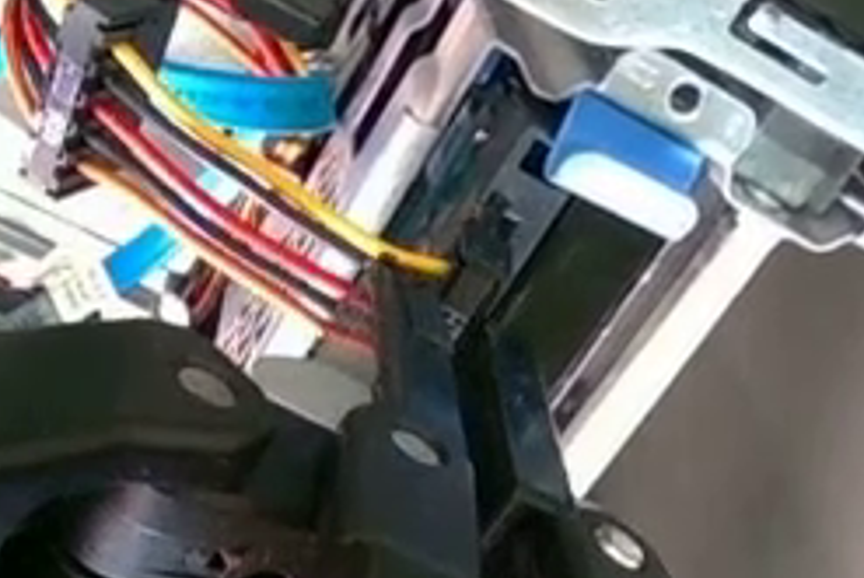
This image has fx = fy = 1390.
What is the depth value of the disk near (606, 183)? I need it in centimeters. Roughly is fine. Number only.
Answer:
15
